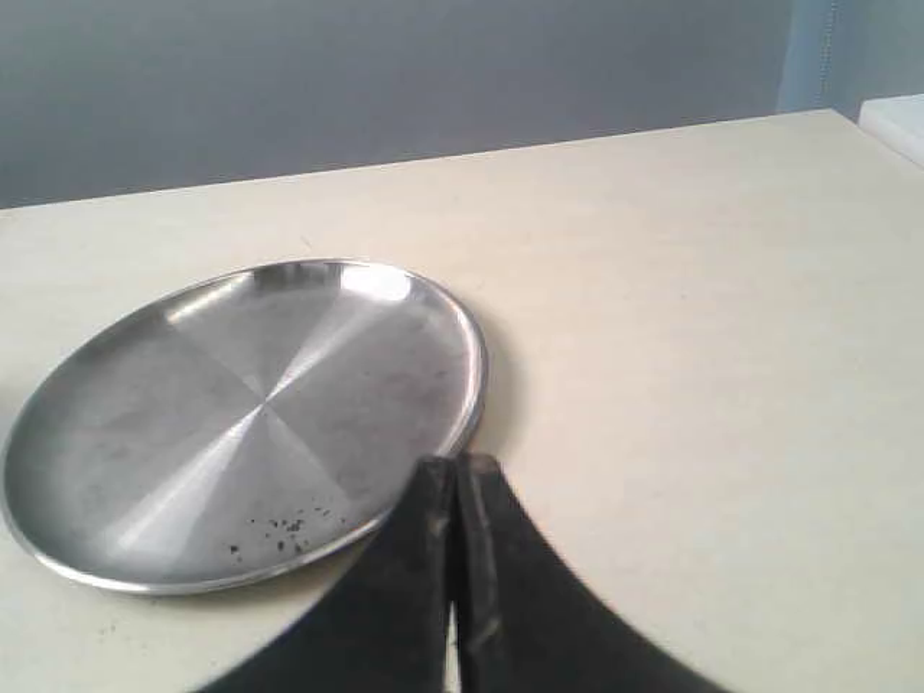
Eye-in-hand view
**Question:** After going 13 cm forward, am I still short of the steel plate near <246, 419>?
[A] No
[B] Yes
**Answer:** [B] Yes

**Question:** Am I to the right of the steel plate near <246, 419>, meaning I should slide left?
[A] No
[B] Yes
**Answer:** [B] Yes

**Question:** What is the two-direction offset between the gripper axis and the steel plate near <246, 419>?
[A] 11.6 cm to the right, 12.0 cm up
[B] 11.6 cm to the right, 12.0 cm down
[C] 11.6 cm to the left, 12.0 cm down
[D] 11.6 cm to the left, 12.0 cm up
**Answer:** [C] 11.6 cm to the left, 12.0 cm down

